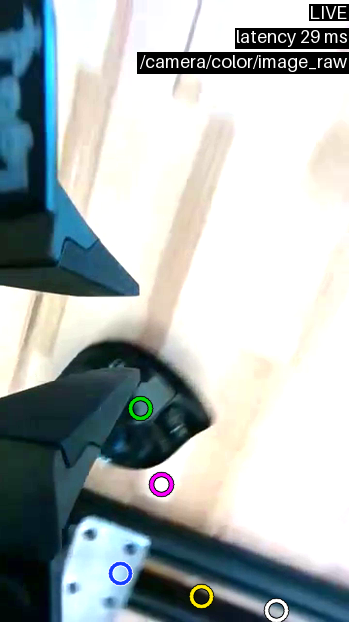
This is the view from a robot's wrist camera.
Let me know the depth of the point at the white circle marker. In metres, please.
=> 0.233 m
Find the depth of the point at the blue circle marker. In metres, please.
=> 0.223 m
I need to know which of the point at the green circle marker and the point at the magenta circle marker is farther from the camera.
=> The point at the magenta circle marker
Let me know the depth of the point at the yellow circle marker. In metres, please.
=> 0.237 m
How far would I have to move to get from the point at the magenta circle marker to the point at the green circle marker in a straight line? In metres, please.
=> 0.078 m
